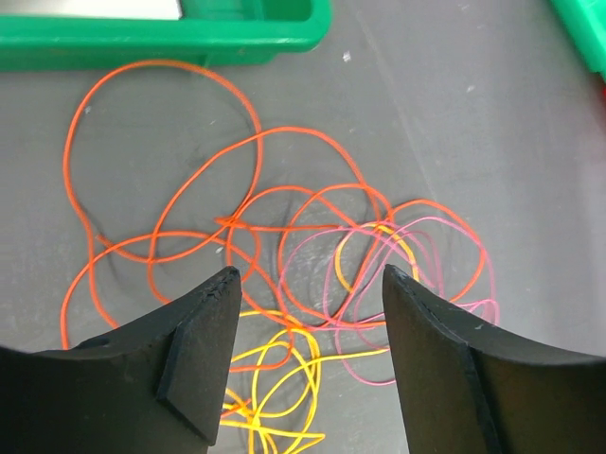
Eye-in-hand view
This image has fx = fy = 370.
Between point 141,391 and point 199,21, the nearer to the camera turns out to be point 141,391.
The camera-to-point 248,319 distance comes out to 23 cm.
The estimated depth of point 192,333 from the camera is 9 cm.
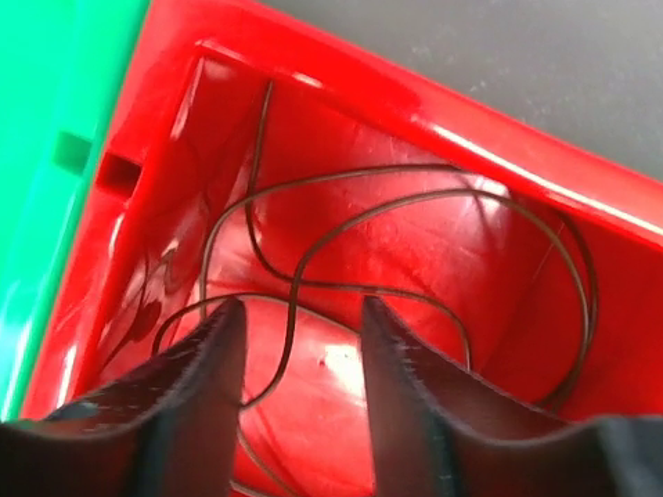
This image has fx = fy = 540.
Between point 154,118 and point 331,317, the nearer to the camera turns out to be point 154,118.
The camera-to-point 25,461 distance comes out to 4 cm.
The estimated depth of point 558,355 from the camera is 14 cm.
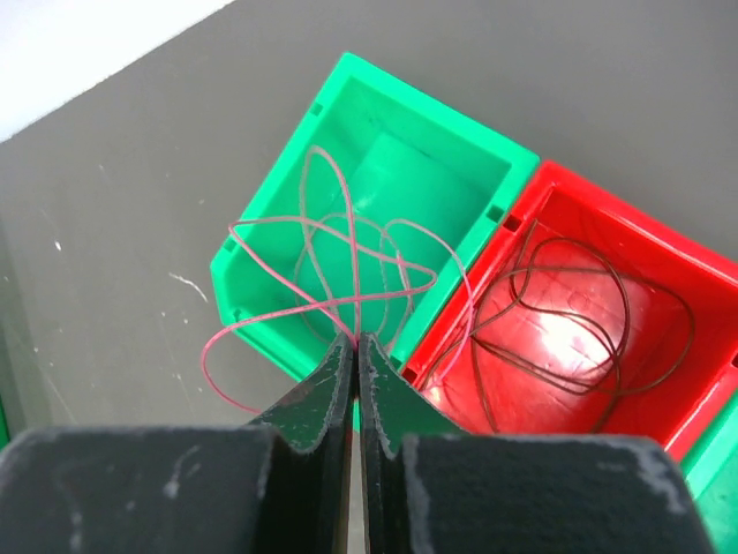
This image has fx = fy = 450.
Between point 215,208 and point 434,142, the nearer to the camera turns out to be point 434,142.
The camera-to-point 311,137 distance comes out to 25 cm.
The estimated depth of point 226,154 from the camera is 35 cm.
